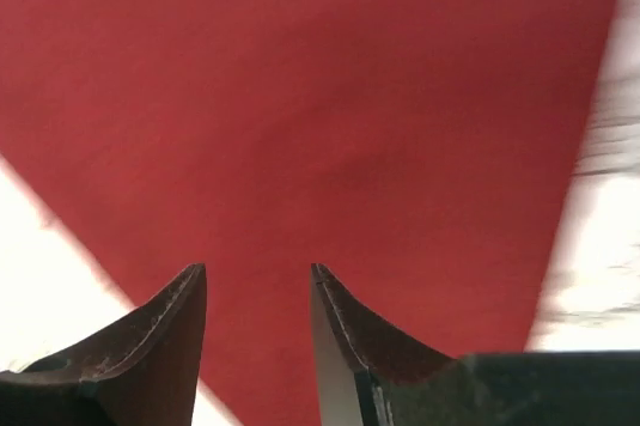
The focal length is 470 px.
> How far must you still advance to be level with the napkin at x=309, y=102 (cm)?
Approx. 9.3 centimetres
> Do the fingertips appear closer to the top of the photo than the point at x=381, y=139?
No
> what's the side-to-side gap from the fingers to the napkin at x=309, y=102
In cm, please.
Right: 2.2 centimetres
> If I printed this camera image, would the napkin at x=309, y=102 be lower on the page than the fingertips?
No
